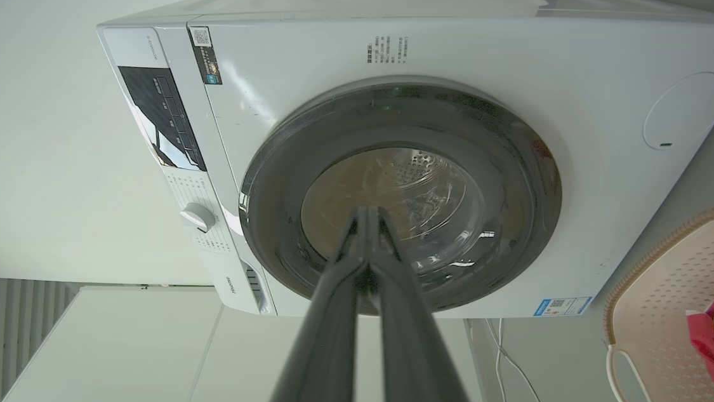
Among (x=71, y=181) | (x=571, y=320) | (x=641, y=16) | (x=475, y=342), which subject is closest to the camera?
(x=641, y=16)

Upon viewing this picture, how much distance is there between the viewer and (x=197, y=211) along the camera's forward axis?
21.16 inches

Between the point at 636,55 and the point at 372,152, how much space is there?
349 millimetres

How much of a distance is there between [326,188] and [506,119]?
0.277m

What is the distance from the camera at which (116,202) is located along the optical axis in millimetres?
1221

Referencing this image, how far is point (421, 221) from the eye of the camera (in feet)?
1.925

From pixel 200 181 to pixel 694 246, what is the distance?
0.690m

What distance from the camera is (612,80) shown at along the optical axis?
37.4 centimetres

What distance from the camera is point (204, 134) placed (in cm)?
43.5

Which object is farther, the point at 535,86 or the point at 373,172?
the point at 373,172

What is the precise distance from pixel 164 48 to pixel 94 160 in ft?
3.433

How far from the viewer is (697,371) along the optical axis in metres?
0.413

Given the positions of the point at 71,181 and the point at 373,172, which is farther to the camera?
the point at 71,181

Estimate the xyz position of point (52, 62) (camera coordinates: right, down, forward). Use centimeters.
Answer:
(-91.7, -41.6, 90.7)

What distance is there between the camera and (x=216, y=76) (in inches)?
14.91

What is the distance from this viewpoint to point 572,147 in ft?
1.416

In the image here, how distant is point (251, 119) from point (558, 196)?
445 mm

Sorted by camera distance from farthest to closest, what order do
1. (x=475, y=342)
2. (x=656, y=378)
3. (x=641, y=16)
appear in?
(x=475, y=342) → (x=656, y=378) → (x=641, y=16)

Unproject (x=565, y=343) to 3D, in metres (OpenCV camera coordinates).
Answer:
(0.563, 0.384, 0.814)

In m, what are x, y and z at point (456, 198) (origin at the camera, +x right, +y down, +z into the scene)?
(0.174, -0.005, 0.546)

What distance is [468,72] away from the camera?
370 mm

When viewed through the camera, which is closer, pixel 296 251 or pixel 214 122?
pixel 214 122

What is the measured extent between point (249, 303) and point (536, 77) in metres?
0.663
